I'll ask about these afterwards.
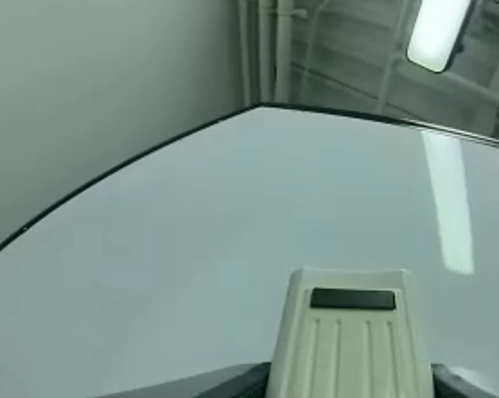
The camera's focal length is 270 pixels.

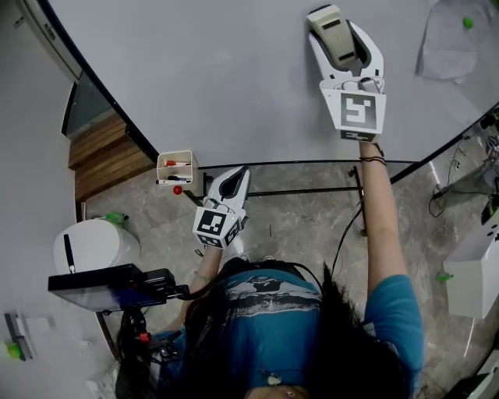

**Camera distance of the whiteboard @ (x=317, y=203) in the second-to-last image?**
Somewhere near 7.1 inches.

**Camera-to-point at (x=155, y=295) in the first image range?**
It's 6.5 inches away.

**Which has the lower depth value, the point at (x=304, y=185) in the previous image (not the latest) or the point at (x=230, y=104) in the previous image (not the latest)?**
The point at (x=304, y=185) in the previous image (not the latest) is nearer.

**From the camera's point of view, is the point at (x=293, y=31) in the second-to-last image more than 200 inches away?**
Nope.

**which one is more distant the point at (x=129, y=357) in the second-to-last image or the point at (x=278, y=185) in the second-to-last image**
The point at (x=278, y=185) in the second-to-last image, it's more distant.

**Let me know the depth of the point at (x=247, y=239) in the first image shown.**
Roughly 6.7 inches.

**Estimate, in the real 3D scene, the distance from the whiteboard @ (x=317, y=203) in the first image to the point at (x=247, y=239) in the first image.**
Roughly 2.1 inches.

